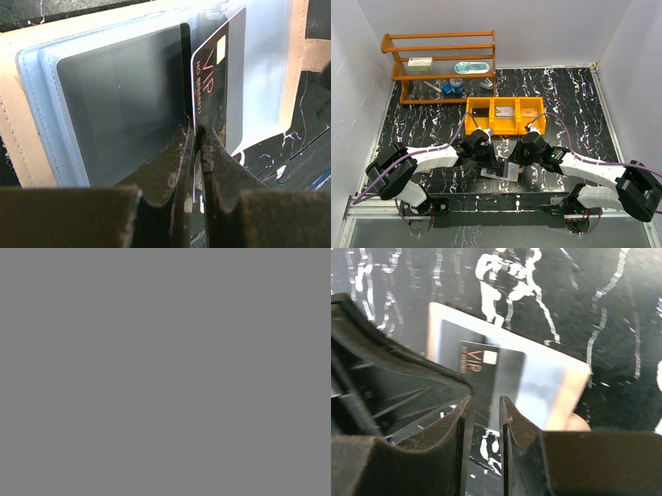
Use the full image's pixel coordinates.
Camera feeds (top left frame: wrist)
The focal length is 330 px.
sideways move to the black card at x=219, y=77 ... Right: 1.1 cm
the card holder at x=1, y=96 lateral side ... Left
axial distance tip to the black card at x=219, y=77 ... 1.7 cm
